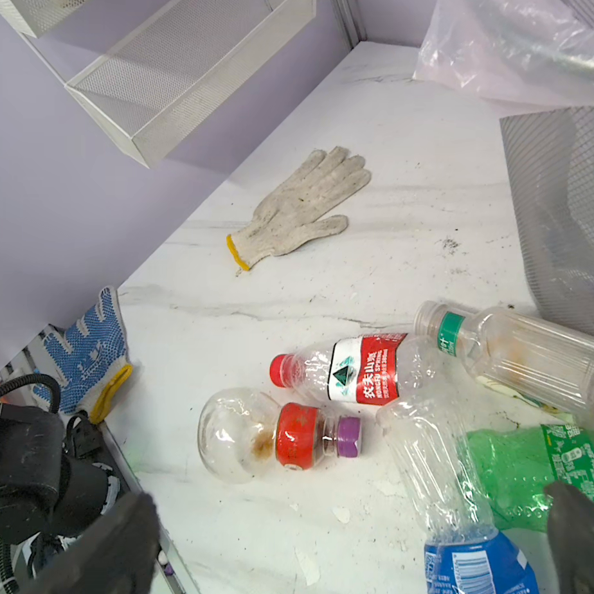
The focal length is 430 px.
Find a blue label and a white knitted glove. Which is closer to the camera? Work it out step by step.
Blue label: at (483, 578), depth ≈ 26.8 cm
White knitted glove: at (328, 176), depth ≈ 62.3 cm
Compare the depths: 26.8 < 62.3
Closer to the camera: blue label
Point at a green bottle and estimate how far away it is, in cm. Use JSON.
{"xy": [530, 458], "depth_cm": 31.4}
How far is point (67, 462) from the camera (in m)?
0.410
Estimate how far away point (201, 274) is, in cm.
60.7
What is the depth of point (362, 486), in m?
0.382
